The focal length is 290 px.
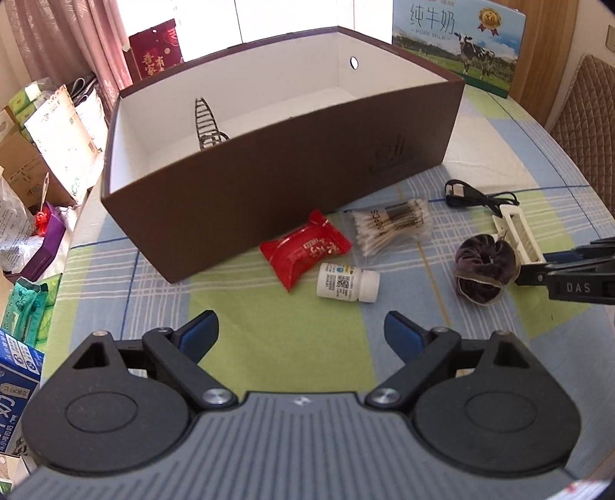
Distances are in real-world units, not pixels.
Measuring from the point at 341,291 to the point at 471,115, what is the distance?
0.41 meters

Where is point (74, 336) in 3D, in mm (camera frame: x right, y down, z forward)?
(-242, 97, 221)

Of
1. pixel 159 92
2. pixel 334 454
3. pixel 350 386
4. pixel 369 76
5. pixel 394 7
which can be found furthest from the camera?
pixel 394 7

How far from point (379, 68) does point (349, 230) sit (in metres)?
0.25

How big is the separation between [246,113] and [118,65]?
125.8 centimetres

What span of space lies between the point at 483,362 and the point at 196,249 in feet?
0.72

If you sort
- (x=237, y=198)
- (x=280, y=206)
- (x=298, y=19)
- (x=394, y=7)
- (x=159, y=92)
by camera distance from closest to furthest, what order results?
1. (x=237, y=198)
2. (x=280, y=206)
3. (x=159, y=92)
4. (x=394, y=7)
5. (x=298, y=19)

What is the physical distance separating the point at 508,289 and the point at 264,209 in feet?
0.79

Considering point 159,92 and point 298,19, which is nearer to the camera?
point 159,92

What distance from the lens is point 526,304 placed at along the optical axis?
0.679ft

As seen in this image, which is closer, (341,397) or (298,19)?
(341,397)

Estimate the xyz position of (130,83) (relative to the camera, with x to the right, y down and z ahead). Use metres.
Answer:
(-0.907, -0.852, 1.129)

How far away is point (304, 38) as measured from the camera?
350mm

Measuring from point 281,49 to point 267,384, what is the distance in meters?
0.42

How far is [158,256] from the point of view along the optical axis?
8.46 inches

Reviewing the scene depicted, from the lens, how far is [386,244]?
254 millimetres

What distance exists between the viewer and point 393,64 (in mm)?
305

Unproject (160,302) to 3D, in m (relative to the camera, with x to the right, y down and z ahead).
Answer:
(-0.134, 0.054, 0.243)

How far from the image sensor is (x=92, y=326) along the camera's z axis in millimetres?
229

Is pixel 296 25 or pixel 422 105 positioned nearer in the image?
pixel 422 105

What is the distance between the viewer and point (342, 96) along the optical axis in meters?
0.42

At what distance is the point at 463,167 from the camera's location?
1.043 feet

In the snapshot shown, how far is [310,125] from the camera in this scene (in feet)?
0.63
